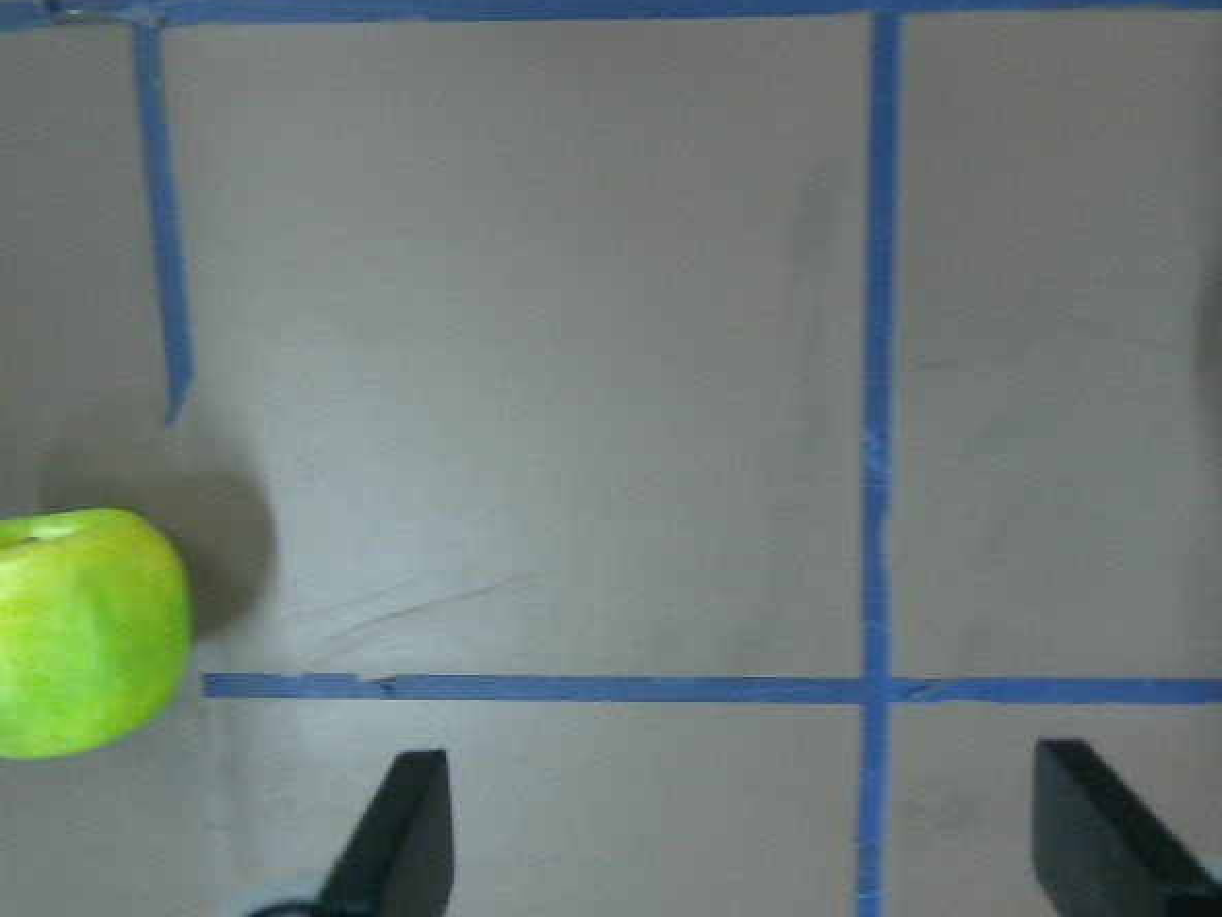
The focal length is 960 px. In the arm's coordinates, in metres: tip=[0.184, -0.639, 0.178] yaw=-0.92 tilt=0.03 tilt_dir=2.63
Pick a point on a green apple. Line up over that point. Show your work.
Green apple: at (93, 587)
Going straight down, the gripper lands at: (718, 529)
Gap right in the image: about -0.200 m
Gap up in the image: about -0.006 m
Image right, in the arm's axes = (cos(yaw), sin(yaw)) = (cos(-0.92), sin(-0.92)) = (0.606, -0.796)
Image up, in the arm's axes = (-sin(yaw), cos(yaw)) = (0.796, 0.606)
Move = gap right * image right + gap up * image up = -0.200 * (0.606, -0.796) + (-0.006) * (0.796, 0.606) = (-0.126, 0.156) m
New position = tip + move = (0.184, -0.639) + (-0.126, 0.156) = (0.058, -0.483) m
Distance to move = sqrt((-0.126)^2 + 0.156^2) = 0.201 m
Lined up before the move (within 0.02 m)? 0.201 >= 0.02, so no
